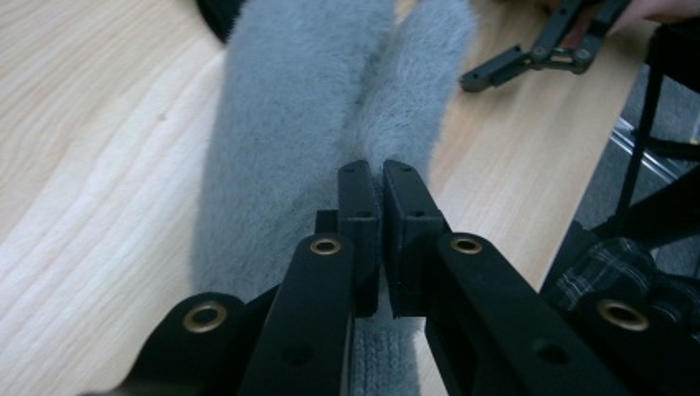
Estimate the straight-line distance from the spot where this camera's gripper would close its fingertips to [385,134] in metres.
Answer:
0.039

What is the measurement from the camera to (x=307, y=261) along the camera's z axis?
0.073 meters

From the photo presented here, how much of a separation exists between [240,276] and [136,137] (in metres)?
0.100

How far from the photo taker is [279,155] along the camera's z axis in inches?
6.72

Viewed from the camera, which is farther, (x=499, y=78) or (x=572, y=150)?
(x=572, y=150)

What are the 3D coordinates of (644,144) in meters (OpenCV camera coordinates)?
(0.310, -0.057, 0.374)

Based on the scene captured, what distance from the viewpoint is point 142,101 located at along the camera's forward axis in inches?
7.86

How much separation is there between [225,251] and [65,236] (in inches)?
3.15

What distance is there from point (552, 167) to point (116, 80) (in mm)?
275

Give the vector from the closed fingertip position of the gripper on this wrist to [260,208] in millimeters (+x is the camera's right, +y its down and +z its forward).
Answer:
(-52, 3, 54)

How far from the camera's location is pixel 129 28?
0.211m

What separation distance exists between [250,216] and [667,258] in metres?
1.238

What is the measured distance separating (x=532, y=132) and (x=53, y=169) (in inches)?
11.26

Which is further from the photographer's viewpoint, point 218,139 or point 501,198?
point 501,198

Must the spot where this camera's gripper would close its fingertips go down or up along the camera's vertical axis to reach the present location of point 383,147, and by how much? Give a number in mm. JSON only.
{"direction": "up", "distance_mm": 21}

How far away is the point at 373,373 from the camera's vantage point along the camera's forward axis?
0.099 metres

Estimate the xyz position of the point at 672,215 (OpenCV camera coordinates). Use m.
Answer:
(0.351, 0.019, 0.387)

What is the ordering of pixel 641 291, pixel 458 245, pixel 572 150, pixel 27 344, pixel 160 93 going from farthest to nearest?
pixel 641 291
pixel 572 150
pixel 160 93
pixel 27 344
pixel 458 245

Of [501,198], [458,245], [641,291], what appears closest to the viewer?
[458,245]

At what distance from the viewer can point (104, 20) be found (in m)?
0.209

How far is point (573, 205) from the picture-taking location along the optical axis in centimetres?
23.5

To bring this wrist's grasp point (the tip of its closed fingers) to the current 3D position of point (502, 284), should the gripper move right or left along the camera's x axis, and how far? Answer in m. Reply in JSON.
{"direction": "right", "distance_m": 0.018}

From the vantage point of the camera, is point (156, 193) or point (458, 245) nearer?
point (458, 245)

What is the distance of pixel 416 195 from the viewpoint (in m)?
0.095

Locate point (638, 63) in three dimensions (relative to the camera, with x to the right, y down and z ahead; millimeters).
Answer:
(233, -109, 288)

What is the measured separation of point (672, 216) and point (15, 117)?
22.30 inches

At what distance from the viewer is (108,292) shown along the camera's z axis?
170 mm
